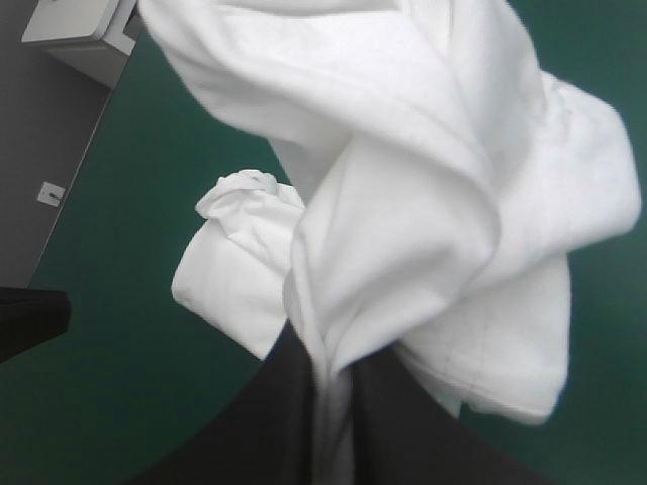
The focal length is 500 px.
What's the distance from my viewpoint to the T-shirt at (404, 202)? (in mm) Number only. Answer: 98
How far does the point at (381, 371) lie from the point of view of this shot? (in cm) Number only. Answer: 9.1
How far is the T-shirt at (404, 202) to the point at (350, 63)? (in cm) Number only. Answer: 3.0
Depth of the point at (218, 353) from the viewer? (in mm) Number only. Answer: 429
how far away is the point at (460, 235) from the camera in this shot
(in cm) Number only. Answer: 9.7
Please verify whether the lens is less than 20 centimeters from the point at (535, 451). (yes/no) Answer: no
